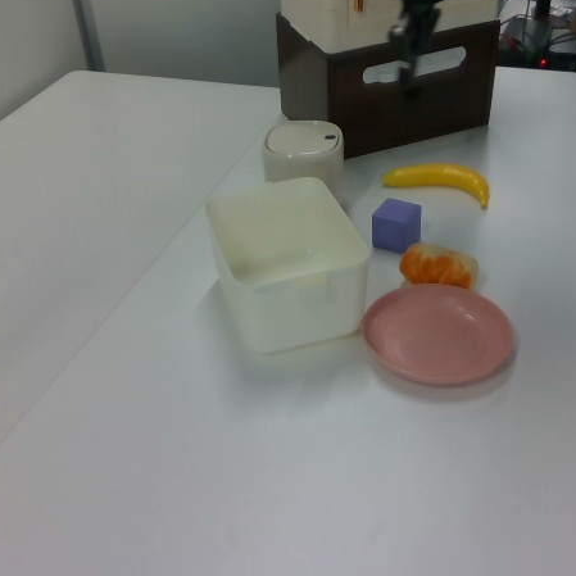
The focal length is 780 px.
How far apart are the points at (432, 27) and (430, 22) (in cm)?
3.6
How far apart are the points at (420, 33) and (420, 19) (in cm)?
2.0
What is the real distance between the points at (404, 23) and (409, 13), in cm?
1.5
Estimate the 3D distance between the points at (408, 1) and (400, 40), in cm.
5.1
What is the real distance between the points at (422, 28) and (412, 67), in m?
0.06
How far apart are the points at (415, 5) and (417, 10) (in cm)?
1.2
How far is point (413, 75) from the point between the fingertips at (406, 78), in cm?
1.3
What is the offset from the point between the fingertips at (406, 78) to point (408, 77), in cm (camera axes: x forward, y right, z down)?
-1.5, 0.1, 0.2
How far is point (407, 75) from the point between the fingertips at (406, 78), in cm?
2.3
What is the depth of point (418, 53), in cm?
114.8
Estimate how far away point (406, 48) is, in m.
1.09
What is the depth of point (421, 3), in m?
1.06
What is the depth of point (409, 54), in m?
1.11
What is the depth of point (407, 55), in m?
1.11
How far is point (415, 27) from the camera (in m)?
1.09
